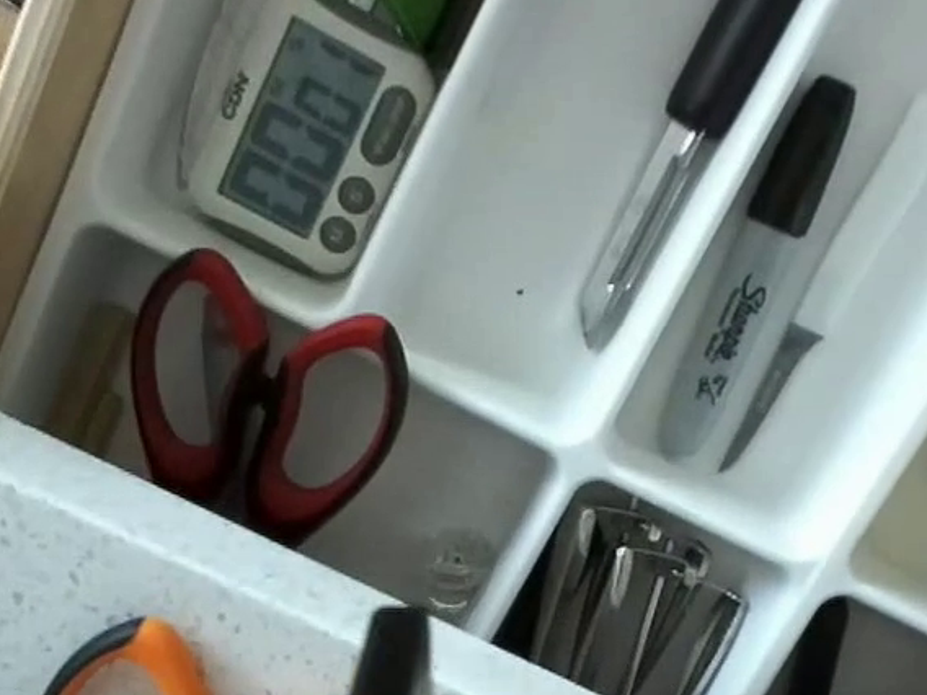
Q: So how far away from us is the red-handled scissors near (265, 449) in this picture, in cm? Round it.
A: Along the camera's viewing axis, the red-handled scissors near (265, 449) is 40 centimeters out.
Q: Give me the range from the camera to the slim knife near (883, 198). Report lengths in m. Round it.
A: Relative to the camera, the slim knife near (883, 198) sits at a depth of 0.42 meters.
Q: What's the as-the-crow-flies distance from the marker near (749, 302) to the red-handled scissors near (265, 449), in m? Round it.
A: The marker near (749, 302) and the red-handled scissors near (265, 449) sit about 0.18 meters from each other.
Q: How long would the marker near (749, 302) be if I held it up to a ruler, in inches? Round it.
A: The estimated length of the marker near (749, 302) is 5 inches.
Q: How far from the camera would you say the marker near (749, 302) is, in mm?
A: From the lens, the marker near (749, 302) is about 419 millimeters away.
